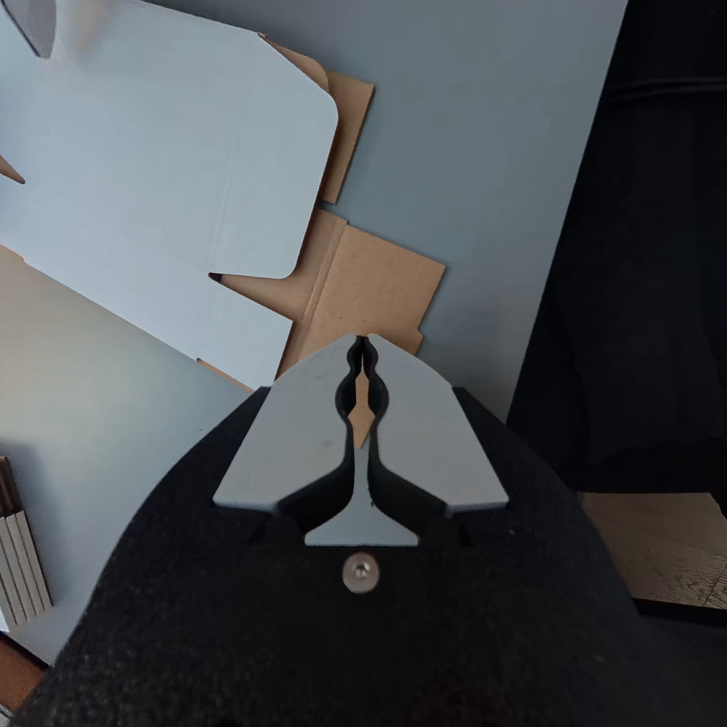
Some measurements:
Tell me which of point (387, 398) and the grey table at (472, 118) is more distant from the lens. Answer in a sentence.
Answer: Of point (387, 398) and the grey table at (472, 118), the camera is farther from the grey table at (472, 118).
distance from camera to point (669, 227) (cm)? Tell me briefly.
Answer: Measured from the camera, point (669, 227) is 14.1 centimetres away.
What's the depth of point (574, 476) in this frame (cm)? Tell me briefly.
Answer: Measured from the camera, point (574, 476) is 19.1 centimetres away.
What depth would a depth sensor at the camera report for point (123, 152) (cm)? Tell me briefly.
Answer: Point (123, 152) lies at roughly 17.0 centimetres from the camera.
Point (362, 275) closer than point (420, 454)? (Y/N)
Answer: N
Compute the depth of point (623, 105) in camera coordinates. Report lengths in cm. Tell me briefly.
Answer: Point (623, 105) is at a depth of 13.5 centimetres.
